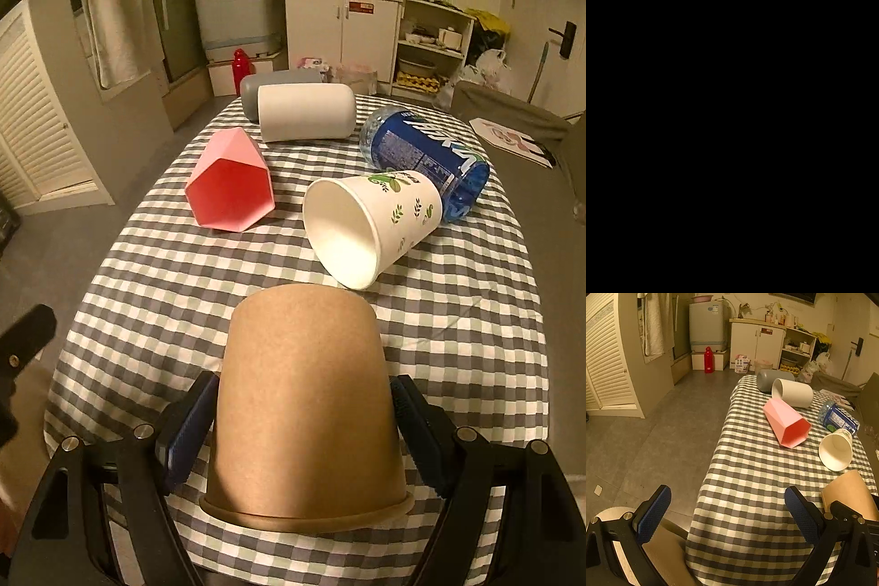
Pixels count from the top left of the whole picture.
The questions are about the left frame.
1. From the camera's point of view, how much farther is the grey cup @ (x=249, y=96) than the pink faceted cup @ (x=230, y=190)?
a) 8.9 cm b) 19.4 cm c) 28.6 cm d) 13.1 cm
a
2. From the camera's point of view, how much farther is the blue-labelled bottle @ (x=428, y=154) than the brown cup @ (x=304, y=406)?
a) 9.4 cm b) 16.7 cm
a
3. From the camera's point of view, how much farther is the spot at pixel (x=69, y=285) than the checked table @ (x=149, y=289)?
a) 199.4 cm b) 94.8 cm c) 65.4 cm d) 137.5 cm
c
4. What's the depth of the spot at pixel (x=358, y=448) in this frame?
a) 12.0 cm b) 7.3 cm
b
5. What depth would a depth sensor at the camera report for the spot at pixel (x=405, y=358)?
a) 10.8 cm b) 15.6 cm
b
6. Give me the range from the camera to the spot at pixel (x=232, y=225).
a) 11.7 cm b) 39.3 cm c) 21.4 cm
c
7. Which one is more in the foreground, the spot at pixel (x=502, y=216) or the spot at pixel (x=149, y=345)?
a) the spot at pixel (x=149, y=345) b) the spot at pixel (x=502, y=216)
a
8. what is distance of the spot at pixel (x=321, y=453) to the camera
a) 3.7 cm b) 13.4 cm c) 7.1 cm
c
